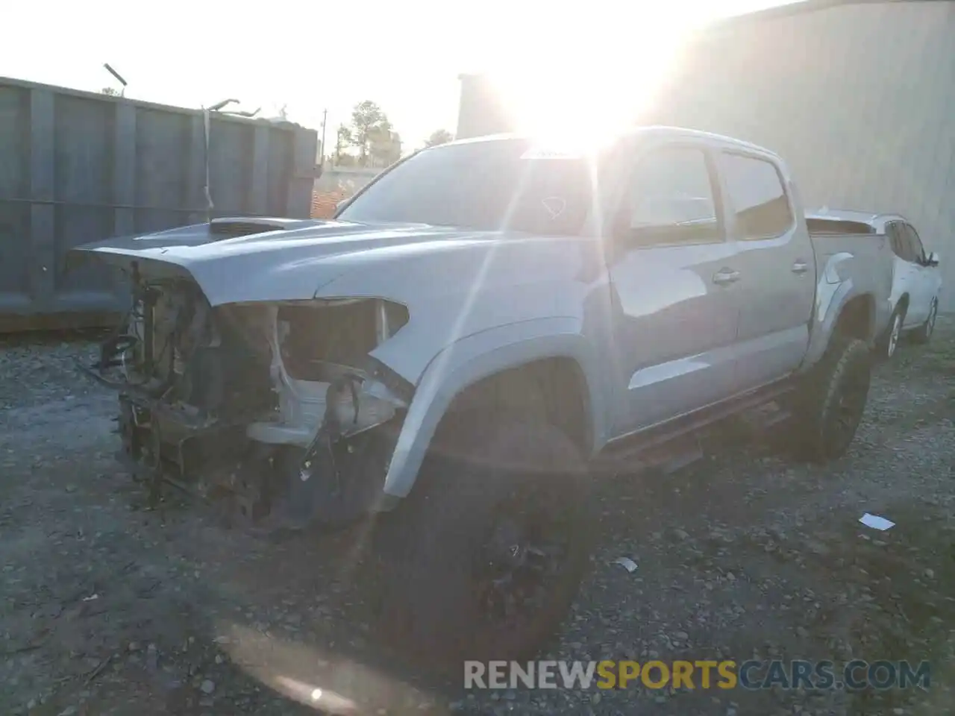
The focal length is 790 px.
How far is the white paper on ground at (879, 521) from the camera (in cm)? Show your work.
Edge pixels: (859, 518), (893, 527)
Real span ≈ 19.1 cm
Apparent span = √((893 − 859)² + (527 − 518)²) = 35 px
Distance from the camera = focal length × real span / apparent span = 790 × 19.1 / 35 = 431.1 cm
